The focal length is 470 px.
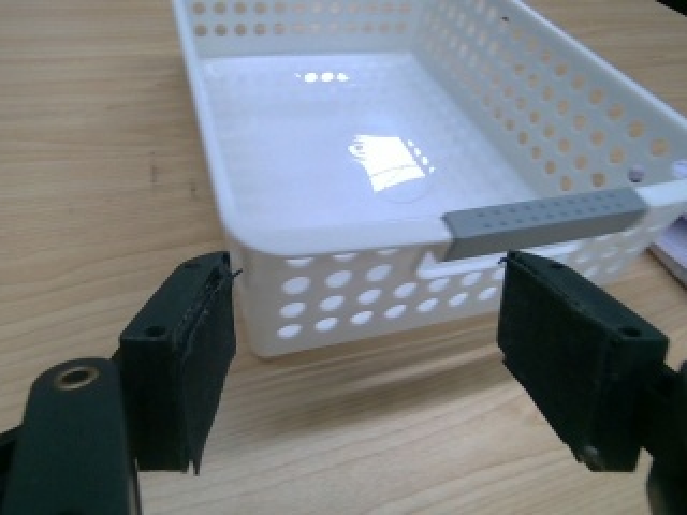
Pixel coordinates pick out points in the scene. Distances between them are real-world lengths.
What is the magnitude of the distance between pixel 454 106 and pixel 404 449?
26.6 centimetres

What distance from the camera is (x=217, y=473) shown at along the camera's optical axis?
16.2 cm

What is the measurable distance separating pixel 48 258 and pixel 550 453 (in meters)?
0.235

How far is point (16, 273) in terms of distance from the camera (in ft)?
0.666

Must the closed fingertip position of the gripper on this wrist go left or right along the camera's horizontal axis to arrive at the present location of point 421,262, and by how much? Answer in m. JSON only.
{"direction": "right", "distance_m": 0.023}

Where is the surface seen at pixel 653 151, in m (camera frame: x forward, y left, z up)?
(0.225, -0.145, 0.050)

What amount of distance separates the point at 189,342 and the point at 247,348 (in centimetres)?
13.1

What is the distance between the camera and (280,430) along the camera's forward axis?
176 millimetres

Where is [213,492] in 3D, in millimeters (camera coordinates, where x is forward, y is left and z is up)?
(157, 45, -81)

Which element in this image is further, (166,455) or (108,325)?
(108,325)

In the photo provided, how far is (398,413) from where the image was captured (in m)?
0.188

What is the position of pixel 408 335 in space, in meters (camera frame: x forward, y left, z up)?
(0.216, -0.030, -0.036)

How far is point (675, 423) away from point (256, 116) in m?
0.292

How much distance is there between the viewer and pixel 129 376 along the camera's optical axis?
6.6 centimetres

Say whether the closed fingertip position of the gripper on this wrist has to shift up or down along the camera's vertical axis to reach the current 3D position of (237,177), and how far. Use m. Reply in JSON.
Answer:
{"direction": "up", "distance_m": 0.054}

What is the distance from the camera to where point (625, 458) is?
7.3cm

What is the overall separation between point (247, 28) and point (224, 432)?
0.300 m

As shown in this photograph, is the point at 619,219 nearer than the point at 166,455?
No

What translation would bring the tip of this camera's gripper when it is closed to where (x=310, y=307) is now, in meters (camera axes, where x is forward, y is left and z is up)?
(0.050, 0.015, -0.010)

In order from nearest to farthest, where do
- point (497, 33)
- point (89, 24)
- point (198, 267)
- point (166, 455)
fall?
point (166, 455)
point (198, 267)
point (497, 33)
point (89, 24)

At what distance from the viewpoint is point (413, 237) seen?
0.139 metres

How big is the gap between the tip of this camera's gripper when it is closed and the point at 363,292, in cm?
5.2

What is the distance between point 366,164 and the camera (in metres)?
0.294

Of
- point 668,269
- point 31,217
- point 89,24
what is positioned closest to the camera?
point 31,217

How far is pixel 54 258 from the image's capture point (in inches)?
8.33

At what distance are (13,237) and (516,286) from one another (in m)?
0.229

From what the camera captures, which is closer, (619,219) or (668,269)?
(619,219)
